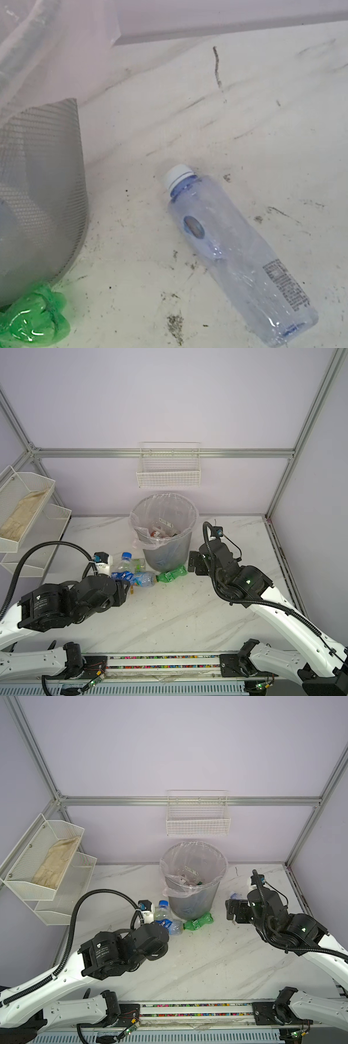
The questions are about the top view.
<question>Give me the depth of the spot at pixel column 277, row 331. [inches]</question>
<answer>13.7 inches</answer>
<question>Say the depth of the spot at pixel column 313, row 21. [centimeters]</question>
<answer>61.1 centimeters</answer>
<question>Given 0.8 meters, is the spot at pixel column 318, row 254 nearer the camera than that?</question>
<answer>yes</answer>
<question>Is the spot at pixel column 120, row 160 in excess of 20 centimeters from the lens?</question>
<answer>yes</answer>
